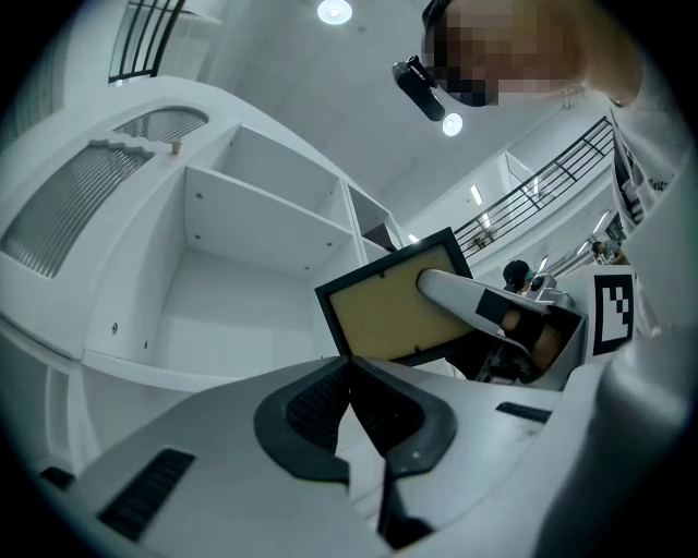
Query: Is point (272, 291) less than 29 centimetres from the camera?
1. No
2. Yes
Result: 1. No
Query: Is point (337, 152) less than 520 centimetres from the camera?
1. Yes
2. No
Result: 1. Yes
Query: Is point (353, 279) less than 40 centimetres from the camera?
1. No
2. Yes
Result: 2. Yes
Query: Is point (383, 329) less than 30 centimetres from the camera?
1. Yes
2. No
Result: 1. Yes
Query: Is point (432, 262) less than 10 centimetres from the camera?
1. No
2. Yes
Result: 1. No
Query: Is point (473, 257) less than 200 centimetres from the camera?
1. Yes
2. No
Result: 2. No
